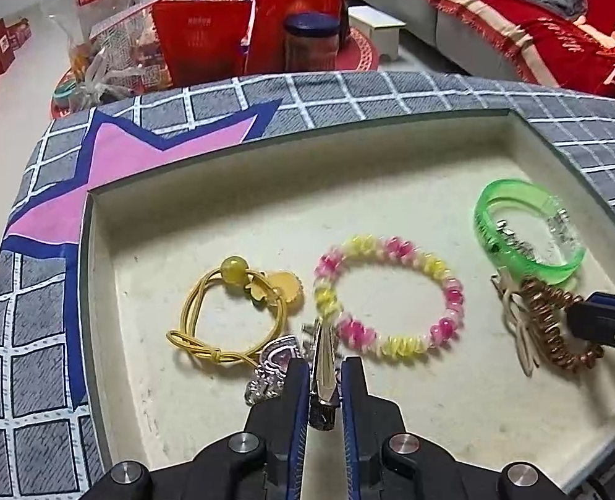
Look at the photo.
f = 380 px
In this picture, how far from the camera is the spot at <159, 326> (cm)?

16.8 cm.

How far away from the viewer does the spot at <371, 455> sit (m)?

0.072 m.

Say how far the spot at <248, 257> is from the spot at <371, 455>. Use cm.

13.4 cm.

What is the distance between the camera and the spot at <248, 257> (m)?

0.192 m.

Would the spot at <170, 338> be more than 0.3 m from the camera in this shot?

No.

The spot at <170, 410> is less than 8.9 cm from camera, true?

No.

